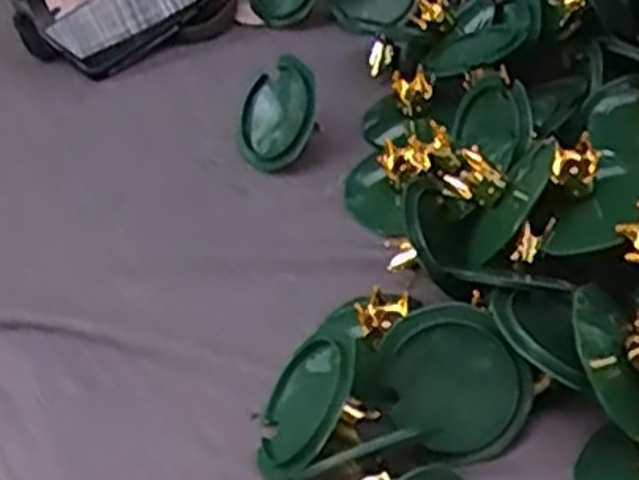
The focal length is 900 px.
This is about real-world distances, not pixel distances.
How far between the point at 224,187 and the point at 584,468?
0.296 metres

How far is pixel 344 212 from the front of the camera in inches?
22.66

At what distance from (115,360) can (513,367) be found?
0.663 feet

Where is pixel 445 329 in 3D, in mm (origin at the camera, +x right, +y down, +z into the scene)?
(59, 42, 424)

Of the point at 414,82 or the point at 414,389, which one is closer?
the point at 414,389

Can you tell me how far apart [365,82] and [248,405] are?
0.991 feet

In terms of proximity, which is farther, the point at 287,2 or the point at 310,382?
the point at 287,2

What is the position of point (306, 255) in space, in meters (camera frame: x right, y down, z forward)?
(-0.008, 0.009, 0.558)

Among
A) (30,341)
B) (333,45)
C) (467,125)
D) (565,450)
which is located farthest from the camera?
(333,45)

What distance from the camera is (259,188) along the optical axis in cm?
58.7

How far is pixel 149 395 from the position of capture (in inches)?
18.09

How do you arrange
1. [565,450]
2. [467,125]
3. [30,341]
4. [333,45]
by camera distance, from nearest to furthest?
[565,450], [30,341], [467,125], [333,45]

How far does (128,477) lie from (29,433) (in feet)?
0.232

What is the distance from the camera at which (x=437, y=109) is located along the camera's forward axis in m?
0.611

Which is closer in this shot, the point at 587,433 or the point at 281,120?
the point at 587,433

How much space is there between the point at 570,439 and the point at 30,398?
276mm

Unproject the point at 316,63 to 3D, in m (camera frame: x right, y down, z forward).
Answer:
(-0.002, -0.135, 0.692)

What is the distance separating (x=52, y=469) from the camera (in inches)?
18.06

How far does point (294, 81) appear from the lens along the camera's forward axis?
59.3 cm

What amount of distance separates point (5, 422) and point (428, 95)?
13.27 inches

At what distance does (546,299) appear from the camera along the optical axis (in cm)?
46.2

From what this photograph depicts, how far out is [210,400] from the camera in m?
0.458

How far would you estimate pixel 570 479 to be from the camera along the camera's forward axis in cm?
42.4
